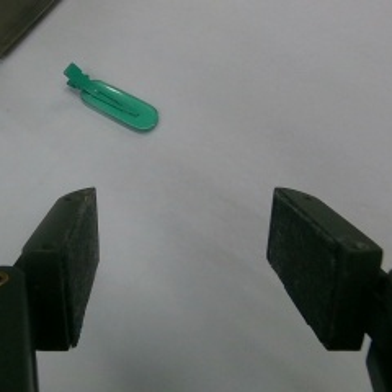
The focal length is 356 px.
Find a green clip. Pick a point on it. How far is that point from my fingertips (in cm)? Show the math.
Where the fingertips would meet: at (184, 216), depth ≈ 11.2 cm
Green clip: at (113, 101), depth ≈ 18.0 cm
Forward = object depth − fingertip depth = 18.0 − 11.2 = 6.8 cm
Right of the fingertips ≈ -3.0 cm
Down from the fingertips ≈ -5.4 cm
Straight-line distance = √(forward² + right² + down²) = √(6.8² + (-3.0)² + (-5.4)²) = 9.2 cm
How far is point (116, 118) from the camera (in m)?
0.177
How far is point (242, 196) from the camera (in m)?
0.159
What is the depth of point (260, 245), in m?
0.151
